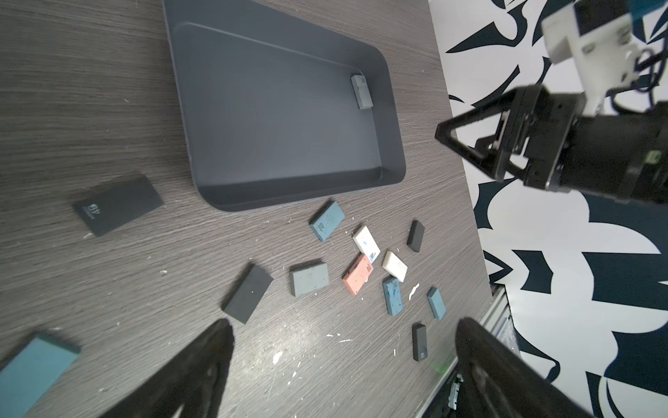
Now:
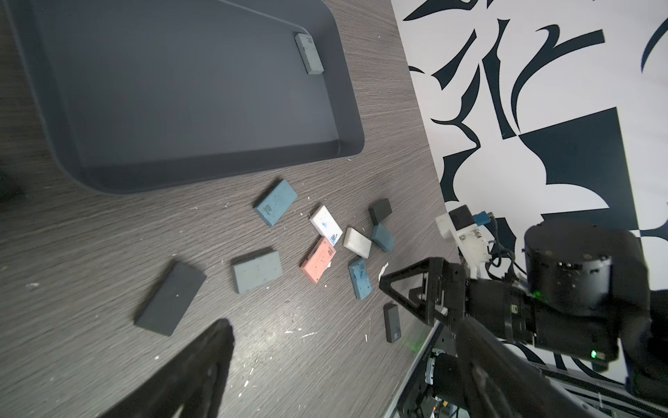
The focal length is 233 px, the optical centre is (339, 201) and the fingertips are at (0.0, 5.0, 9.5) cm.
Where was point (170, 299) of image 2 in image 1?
[247, 294]
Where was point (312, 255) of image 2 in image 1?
[353, 269]
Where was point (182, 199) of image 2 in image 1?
[259, 213]
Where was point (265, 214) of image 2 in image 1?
[318, 230]
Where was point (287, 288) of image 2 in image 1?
[331, 296]
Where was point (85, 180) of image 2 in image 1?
[202, 197]
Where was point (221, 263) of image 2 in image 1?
[283, 268]
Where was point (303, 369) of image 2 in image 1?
[339, 371]
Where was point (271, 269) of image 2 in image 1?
[320, 279]
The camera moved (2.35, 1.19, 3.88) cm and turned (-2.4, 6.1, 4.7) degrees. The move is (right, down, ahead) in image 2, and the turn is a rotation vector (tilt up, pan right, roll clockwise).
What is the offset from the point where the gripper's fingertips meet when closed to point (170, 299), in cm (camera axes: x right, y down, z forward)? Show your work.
Match in image 1: (247, 294)
Lens distortion: small
Corrected for the turn = (247, 294) rotated by (2.4, -6.1, -4.7) degrees = (227, 295)
Parallax in x = 227 - 170 = 57 px
Pixels from centre = 227 - 339 = -112 px
Depth = (focal length * move right - pixels from centre * move ahead) / parallax = (233 * 2.35 - (-112) * 3.88) / 57 = (547.55 - (-434.56)) / 57 = 982.11 / 57 = 17.2 cm
Right of the camera ≈ -12.5 cm
Down from the camera ≈ 6.8 cm
Offset = (right, down, depth) - fingertips = (-12.5, 6.8, 17.2) - (0.0, 5.0, 9.5) = (-12.5, 1.8, 7.7) cm
Would the fingertips close on that exact spot? no
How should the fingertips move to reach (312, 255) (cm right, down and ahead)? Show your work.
Match in image 1: (353, 269)
Lens distortion: small
Corrected for the turn = (353, 269) rotated by (2.4, -6.1, -4.7) degrees = (333, 258)
Parallax in x = 333 - 312 = 21 px
Pixels from centre = 333 - 339 = -6 px
Depth = (focal length * move right - pixels from centre * move ahead) / parallax = (233 * 2.35 - (-6) * 3.88) / 21 = (547.55 - (-23.28)) / 21 = 570.83 / 21 = 27.2 cm
Right of the camera ≈ -3.2 cm
Down from the camera ≈ 5.9 cm
Offset = (right, down, depth) - fingertips = (-3.2, 5.9, 27.2) - (0.0, 5.0, 9.5) = (-3.2, 0.9, 17.7) cm
Would the fingertips close on that exact spot? no
